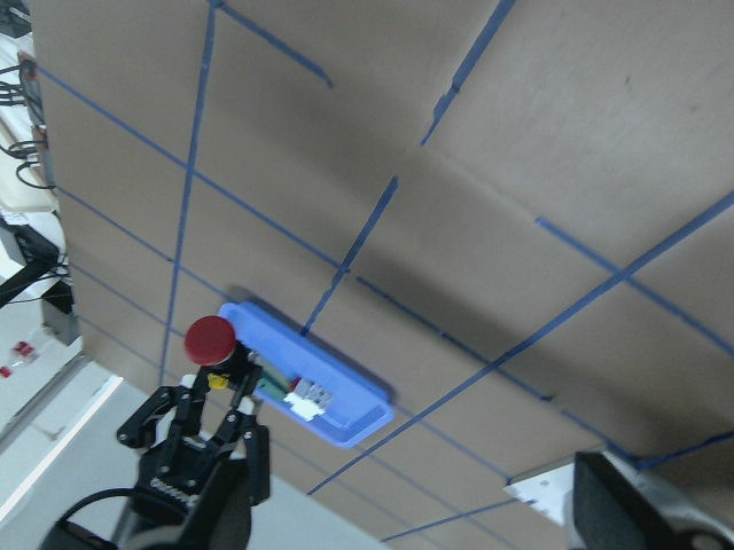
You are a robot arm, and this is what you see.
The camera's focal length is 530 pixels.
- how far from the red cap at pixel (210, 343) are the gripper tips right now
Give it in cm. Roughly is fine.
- Around 35 cm
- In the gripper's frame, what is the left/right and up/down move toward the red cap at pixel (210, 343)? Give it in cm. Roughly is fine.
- Left: 16 cm / down: 4 cm
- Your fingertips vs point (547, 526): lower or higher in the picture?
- Higher
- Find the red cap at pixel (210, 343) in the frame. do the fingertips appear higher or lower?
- Lower
